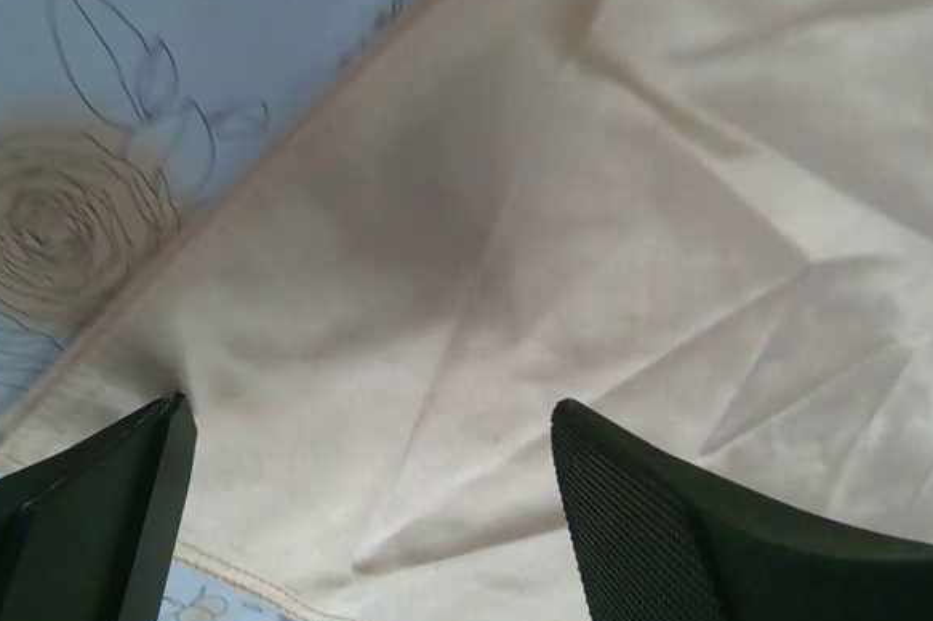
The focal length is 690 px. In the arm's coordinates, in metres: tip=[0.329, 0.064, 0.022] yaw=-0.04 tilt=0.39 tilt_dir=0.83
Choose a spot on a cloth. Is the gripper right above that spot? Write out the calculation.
Cloth: pixel (660, 191)
Spot straight below the gripper: (353, 370)
Error right in the picture ≈ 0.071 m
Error up in the picture ≈ 0.038 m
Picture right, in the arm's axes = (cos(yaw), sin(yaw)) = (cos(-0.04), sin(-0.04)) = (0.999, -0.040)
Picture up, in the arm's axes = (-sin(yaw), cos(yaw)) = (0.040, 0.999)
Move = error right × picture right + error up × picture up = 0.071 × (0.999, -0.040) + 0.038 × (0.040, 0.999) = (0.072, 0.035) m
New position = tip + move = (0.329, 0.064) + (0.072, 0.035) = (0.401, 0.099) m
Distance to move = √(0.072² + 0.035²) = 0.080 m
Lined up (within 0.02 m)? 0.080 ≥ 0.02, so no
